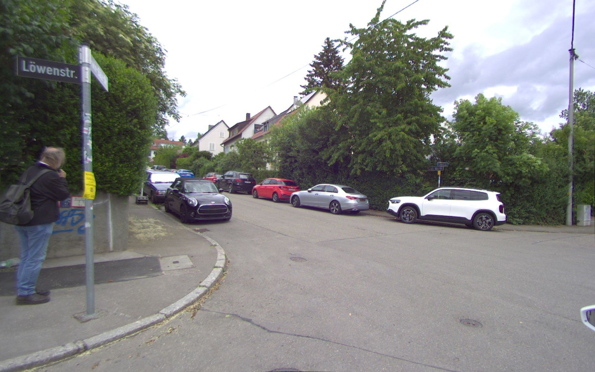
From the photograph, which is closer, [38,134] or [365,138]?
[38,134]

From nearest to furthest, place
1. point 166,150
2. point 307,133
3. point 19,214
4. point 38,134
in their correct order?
point 19,214 < point 38,134 < point 307,133 < point 166,150

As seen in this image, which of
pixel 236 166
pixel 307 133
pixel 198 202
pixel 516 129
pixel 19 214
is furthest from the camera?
pixel 236 166

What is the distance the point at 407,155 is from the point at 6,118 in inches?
626

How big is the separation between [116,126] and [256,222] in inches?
228

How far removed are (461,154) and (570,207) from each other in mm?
6694

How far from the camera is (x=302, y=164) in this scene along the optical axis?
888 inches

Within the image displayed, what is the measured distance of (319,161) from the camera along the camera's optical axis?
20.5 m

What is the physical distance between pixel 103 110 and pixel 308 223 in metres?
7.15

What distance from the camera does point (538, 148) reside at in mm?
15682

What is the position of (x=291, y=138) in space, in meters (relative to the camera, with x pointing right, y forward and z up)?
(-0.65, 24.99, 3.93)

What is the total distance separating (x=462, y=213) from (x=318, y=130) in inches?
428

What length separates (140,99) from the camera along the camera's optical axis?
6.09 meters

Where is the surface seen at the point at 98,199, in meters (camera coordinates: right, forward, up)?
(-3.81, 5.76, -0.20)

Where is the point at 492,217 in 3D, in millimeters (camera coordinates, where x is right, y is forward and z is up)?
(7783, 12303, -1149)

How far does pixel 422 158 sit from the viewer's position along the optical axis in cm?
1642

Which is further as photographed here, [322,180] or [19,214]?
[322,180]

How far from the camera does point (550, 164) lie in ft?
49.3

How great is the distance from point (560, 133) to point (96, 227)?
21.5 m

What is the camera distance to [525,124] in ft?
53.1

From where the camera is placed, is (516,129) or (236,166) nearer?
(516,129)

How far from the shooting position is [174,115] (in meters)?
9.18

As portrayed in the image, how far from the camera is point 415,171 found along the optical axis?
56.7 ft
